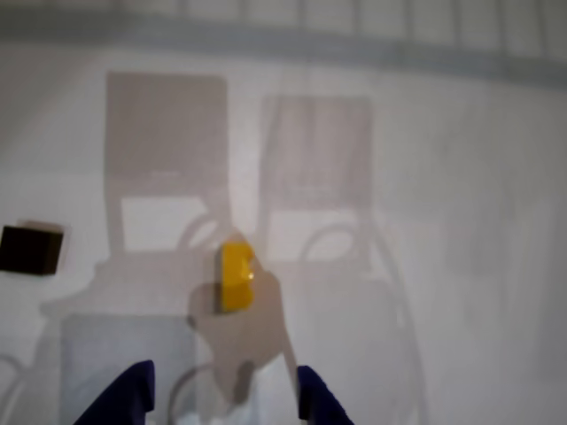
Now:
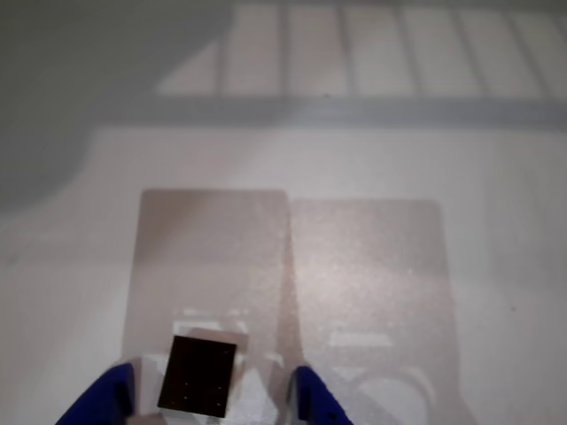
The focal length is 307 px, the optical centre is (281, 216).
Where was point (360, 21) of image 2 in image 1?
out of view
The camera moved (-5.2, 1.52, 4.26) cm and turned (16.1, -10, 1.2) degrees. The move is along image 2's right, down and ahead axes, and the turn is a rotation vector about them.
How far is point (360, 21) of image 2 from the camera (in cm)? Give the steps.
In image 1: out of view, so can't triangulate
Depth ~ 16.8 cm
